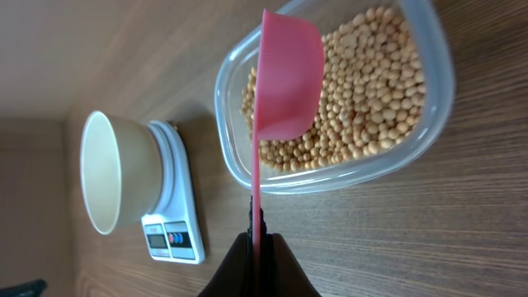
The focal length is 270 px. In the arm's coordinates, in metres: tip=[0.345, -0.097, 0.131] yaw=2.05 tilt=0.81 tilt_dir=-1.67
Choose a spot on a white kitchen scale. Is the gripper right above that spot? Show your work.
White kitchen scale: at (171, 229)
Going straight down, the gripper lands at: (388, 191)
Error right in the picture: about -0.299 m
Error up in the picture: about -0.095 m
Picture right, in the arm's axes = (cos(yaw), sin(yaw)) = (cos(2.05), sin(2.05)) = (-0.461, 0.887)
Picture up, in the arm's axes = (-sin(yaw), cos(yaw)) = (-0.887, -0.461)
Move = error right * picture right + error up * picture up = -0.299 * (-0.461, 0.887) + (-0.095) * (-0.887, -0.461) = (0.222, -0.221) m
Goal = tip + move = (0.345, -0.097) + (0.222, -0.221) = (0.567, -0.318) m
Distance to move = sqrt(0.222^2 + (-0.221)^2) = 0.313 m
Lined up (within 0.02 m)? 0.313 >= 0.02, so no
